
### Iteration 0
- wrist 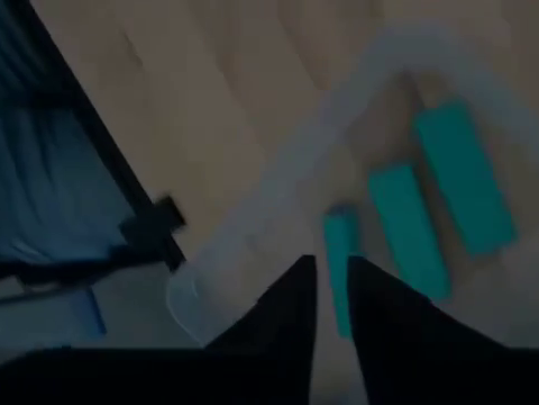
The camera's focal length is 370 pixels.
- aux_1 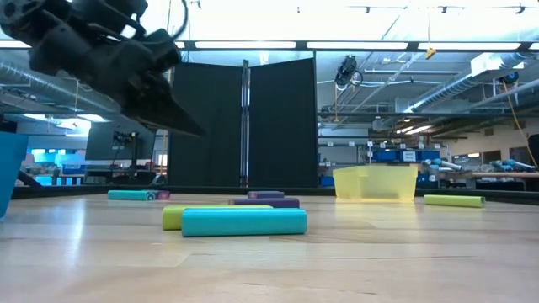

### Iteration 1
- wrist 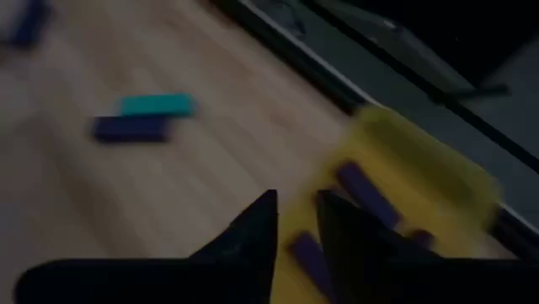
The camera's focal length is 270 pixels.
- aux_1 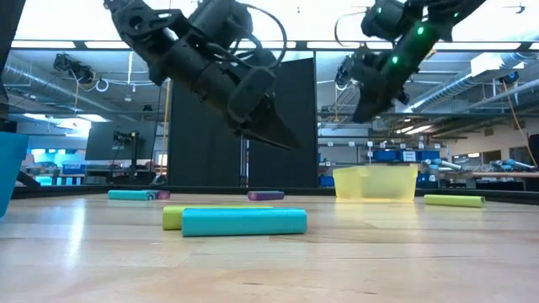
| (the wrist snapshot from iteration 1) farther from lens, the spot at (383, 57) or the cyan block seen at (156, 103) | spot at (383, 57) |
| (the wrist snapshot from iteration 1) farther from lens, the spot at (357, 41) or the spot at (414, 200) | spot at (357, 41) |
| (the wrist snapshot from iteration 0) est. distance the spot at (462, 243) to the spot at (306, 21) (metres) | 0.144 |
